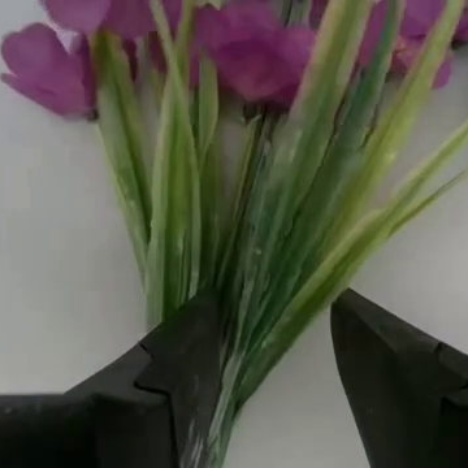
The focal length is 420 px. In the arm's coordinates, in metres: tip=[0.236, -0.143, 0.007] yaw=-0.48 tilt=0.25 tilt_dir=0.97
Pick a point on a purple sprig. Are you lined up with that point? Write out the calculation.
Purple sprig: at (256, 195)
Spot straight below the gripper: (274, 302)
Gap right in the picture ≈ -0.005 m
Gap up in the picture ≈ 0.029 m
Picture right, in the arm's axes = (cos(yaw), sin(yaw)) = (cos(-0.48), sin(-0.48)) = (0.887, -0.462)
Picture up, in the arm's axes = (-sin(yaw), cos(yaw)) = (0.462, 0.887)
Move = gap right × picture right + gap up × picture up = -0.005 × (0.887, -0.462) + 0.029 × (0.462, 0.887) = (0.009, 0.028) m
New position = tip + move = (0.236, -0.143) + (0.009, 0.028) = (0.245, -0.115) m
Length of the move = √(0.009² + 0.028²) = 0.029 m
Lined up (within 0.02 m)? 0.029 ≥ 0.02, so no
